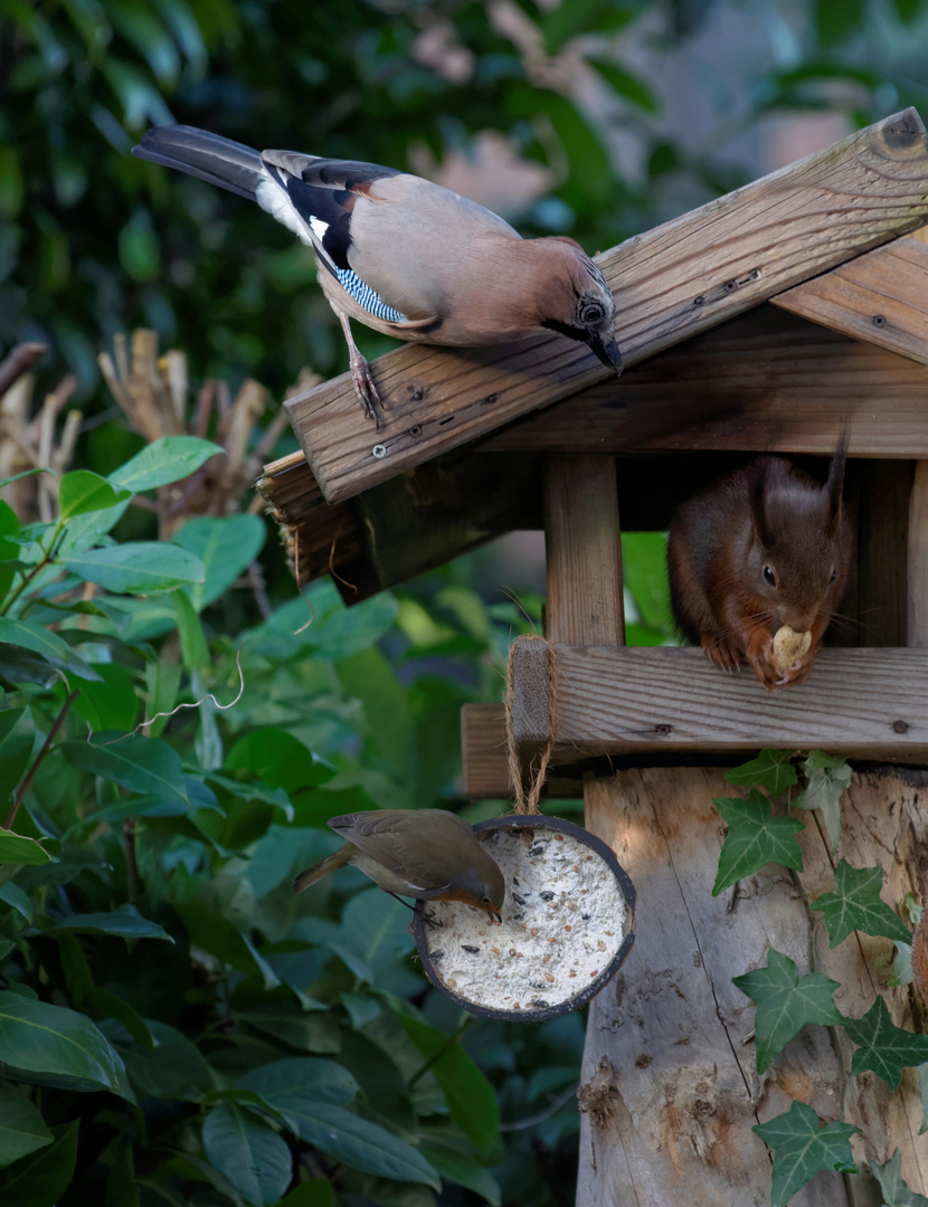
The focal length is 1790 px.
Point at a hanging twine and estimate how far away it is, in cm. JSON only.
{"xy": [511, 745], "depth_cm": 102.4}
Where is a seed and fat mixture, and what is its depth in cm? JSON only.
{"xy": [533, 923], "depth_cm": 99.5}
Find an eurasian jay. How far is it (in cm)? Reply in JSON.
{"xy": [408, 249], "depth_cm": 100.0}
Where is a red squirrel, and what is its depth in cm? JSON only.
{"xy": [761, 567], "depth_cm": 102.3}
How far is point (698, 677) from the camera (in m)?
1.040
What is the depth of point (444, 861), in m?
0.945
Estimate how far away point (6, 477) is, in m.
1.526
